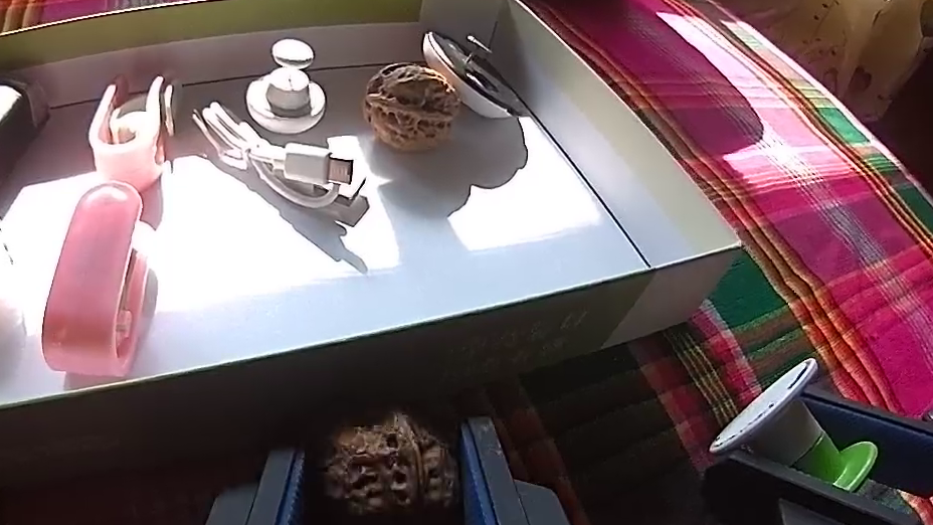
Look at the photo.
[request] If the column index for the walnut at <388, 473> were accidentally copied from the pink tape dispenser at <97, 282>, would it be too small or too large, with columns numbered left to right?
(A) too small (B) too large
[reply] A
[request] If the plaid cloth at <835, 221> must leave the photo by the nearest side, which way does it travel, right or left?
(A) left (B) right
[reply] B
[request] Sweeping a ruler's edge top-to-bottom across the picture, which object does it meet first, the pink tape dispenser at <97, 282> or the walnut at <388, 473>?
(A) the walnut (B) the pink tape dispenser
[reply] B
